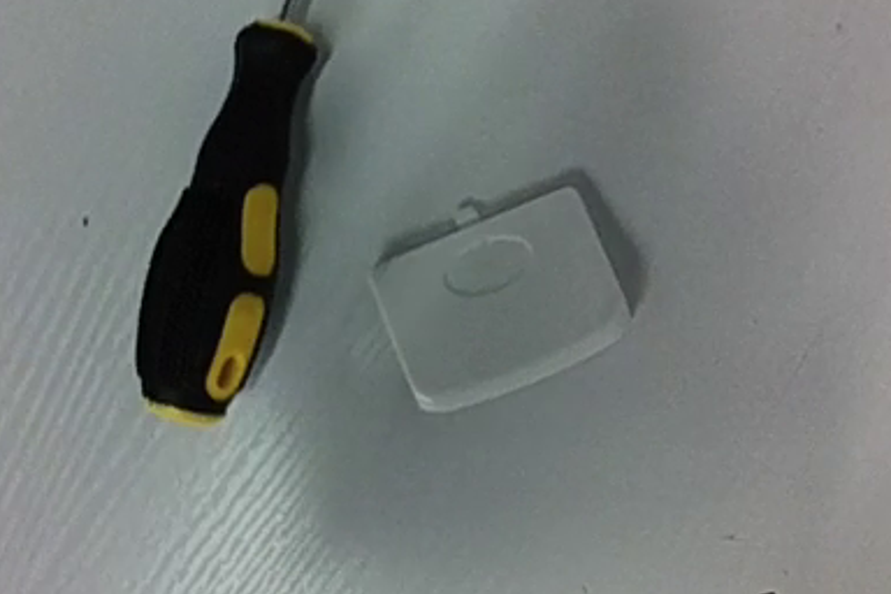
Would turning the camera left swing it away from or toward the black-and-yellow screwdriver at pixel 233,242? Answer: Toward
Is the black-and-yellow screwdriver at pixel 233,242's pixel x-coordinate less than half the image width? Answer: Yes
